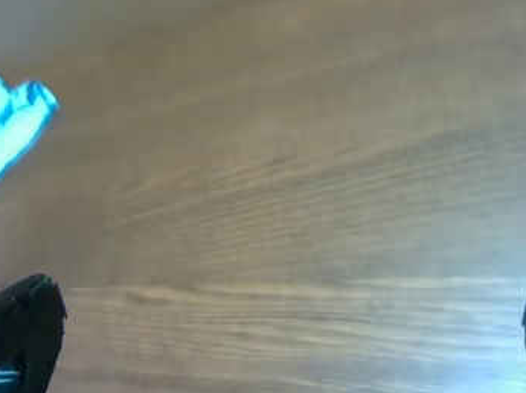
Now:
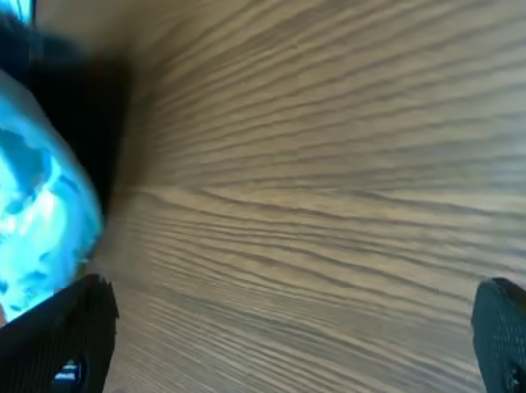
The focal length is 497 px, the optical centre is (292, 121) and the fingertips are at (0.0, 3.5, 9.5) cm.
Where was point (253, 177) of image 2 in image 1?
[239, 275]
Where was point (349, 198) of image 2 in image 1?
[326, 286]
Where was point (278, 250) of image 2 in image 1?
[254, 326]
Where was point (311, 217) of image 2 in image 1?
[289, 299]
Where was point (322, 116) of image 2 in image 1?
[309, 235]
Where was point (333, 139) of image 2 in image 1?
[316, 249]
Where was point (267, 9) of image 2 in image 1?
[276, 170]
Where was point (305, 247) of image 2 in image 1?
[280, 321]
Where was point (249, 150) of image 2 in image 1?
[239, 257]
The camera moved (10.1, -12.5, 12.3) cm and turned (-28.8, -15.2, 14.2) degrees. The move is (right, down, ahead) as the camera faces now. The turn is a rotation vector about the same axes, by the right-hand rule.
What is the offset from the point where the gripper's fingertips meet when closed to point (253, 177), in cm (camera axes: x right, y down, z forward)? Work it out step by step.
In image 1: (239, 275)
Lens distortion: small
Without the rotation = (239, 275) rotated by (28.8, 15.2, -14.2) degrees = (381, 12)
Disparity in y = 12 - 177 = -165 px
Pixels from centre = 12 - 121 = -109 px
Depth = (focal length · move down - pixels from centre · move ahead) / disparity = (497 · (-12.5) - (-109) · 12.3) / (-165) = (-6212.5 - (-1340.7)) / (-165) = -4871.8 / (-165) = 29.5 cm
Right of the camera = (x - centre x) · depth / focal length = (253 - 292) · 29.5 / 497 = -2.3 cm
Down from the camera = (y - centre y) · depth / focal length = (177 - 121) · 29.5 / 497 = 3.3 cm
Offset = (right, down, depth) - fingertips = (-2.3, 3.3, 29.5) - (0.0, 3.5, 9.5) = (-2.3, -0.2, 20.0) cm
If I closed now, would that point be between the fingertips? no
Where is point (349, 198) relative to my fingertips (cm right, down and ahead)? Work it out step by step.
In image 1: (326, 286)
Lens distortion: small
Without the rotation = (326, 286) rotated by (28.8, 15.2, -14.2) degrees = (472, 1)
Disparity in y = 1 - 198 = -197 px
Pixels from centre = 1 - 121 = -120 px
Depth = (focal length · move down - pixels from centre · move ahead) / disparity = (497 · (-12.5) - (-120) · 12.3) / (-197) = (-6212.5 - (-1476)) / (-197) = -4736.5 / (-197) = 24.0 cm
Right of the camera = (x - centre x) · depth / focal length = (349 - 292) · 24.0 / 497 = 2.8 cm
Down from the camera = (y - centre y) · depth / focal length = (198 - 121) · 24.0 / 497 = 3.7 cm
Offset = (right, down, depth) - fingertips = (2.8, 3.7, 24.0) - (0.0, 3.5, 9.5) = (2.8, 0.2, 14.5) cm
If I closed now, would that point be between the fingertips? no
